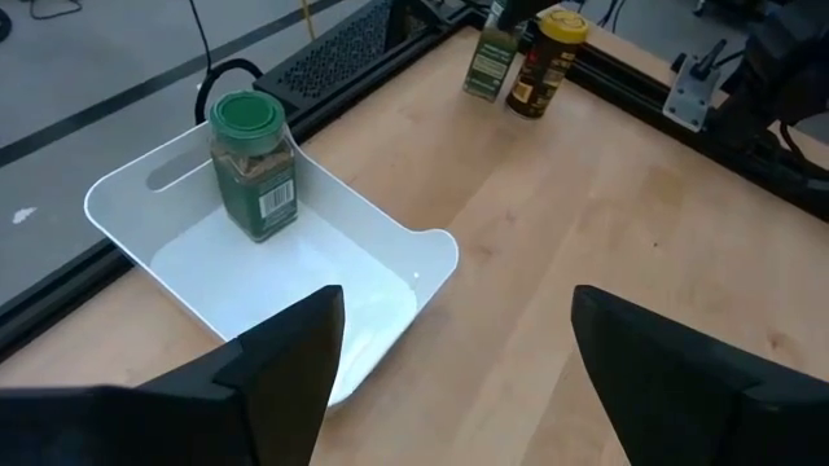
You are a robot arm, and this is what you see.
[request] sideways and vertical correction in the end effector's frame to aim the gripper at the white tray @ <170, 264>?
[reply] Left by 19.0 centimeters, then down by 6.6 centimeters
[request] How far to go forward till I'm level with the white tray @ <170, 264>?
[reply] 18.0 centimeters
